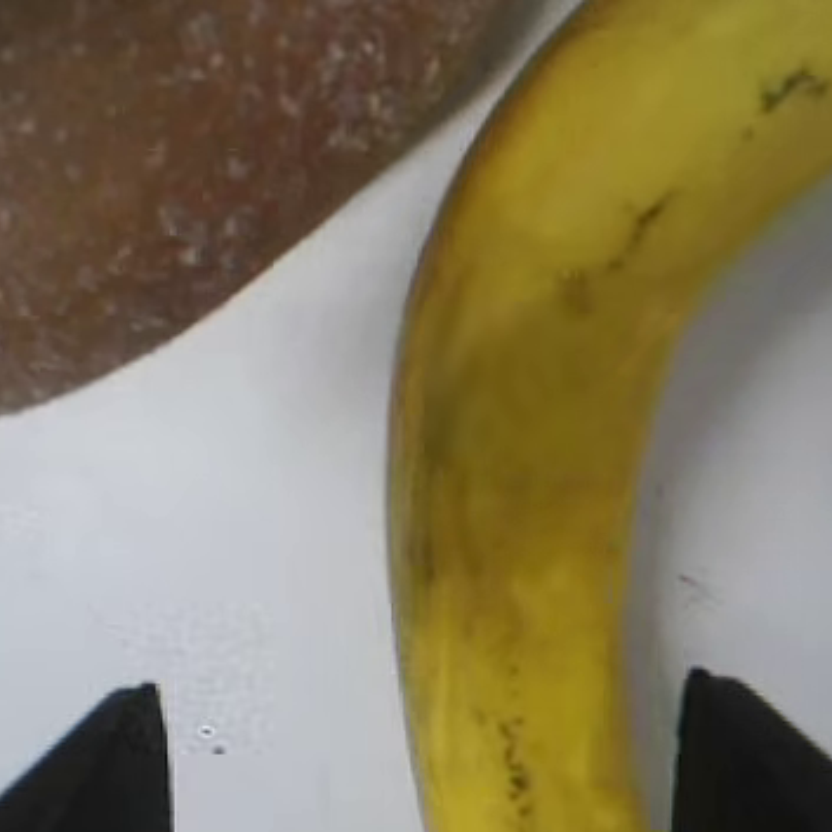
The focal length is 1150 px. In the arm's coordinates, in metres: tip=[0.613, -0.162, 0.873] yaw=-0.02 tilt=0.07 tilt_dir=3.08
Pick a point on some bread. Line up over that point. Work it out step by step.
Bread: pixel (93, 166)
Where the gripper would land: (432, 601)
Error right in the image ≈ -0.032 m
Error up in the image ≈ 0.058 m
Image right, in the arm's axes = (cos(yaw), sin(yaw)) = (cos(-0.02), sin(-0.02)) = (1.000, -0.020)
Image up, in the arm's axes = (-sin(yaw), cos(yaw)) = (0.020, 1.000)
Move = error right · image right + error up · image up = -0.032 · (1.000, -0.020) + 0.058 · (0.020, 1.000) = (-0.031, 0.059) m
Target = tip + move = (0.613, -0.162) + (-0.031, 0.059) = (0.582, -0.103) m
Length of the move = √((-0.031)² + 0.059²) = 0.067 m
Lined up to begin with (within 0.02 m)? 0.067 ≥ 0.02, so no
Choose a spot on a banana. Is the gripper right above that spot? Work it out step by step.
Banana: pixel (533, 472)
Where the gripper would land: (432, 601)
Error right in the image ≈ 0.014 m
Error up in the image ≈ 0.018 m
Image right, in the arm's axes = (cos(yaw), sin(yaw)) = (cos(-0.02), sin(-0.02)) = (1.000, -0.020)
Image up, in the arm's axes = (-sin(yaw), cos(yaw)) = (0.020, 1.000)
Move = error right · image right + error up · image up = 0.014 · (1.000, -0.020) + 0.018 · (0.020, 1.000) = (0.014, 0.018) m
Target = tip + move = (0.613, -0.162) + (0.014, 0.018) = (0.627, -0.144) m
Length of the move = √(0.014² + 0.018²) = 0.023 m
Lined up (within 0.02 m)? 0.023 ≥ 0.02, so no
